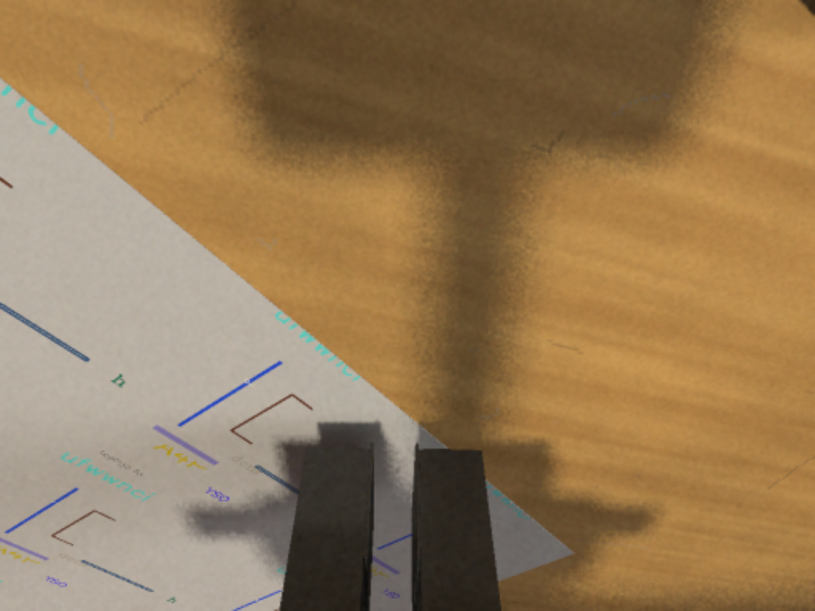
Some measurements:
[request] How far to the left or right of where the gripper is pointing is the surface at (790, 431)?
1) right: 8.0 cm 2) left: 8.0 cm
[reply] 1
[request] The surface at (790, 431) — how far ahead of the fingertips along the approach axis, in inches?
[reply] 0.4 in
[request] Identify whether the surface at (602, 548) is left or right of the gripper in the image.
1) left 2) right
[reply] 2
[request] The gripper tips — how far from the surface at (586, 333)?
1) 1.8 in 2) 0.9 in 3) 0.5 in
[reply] 1
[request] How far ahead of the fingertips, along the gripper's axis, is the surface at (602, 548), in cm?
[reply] 1.2 cm
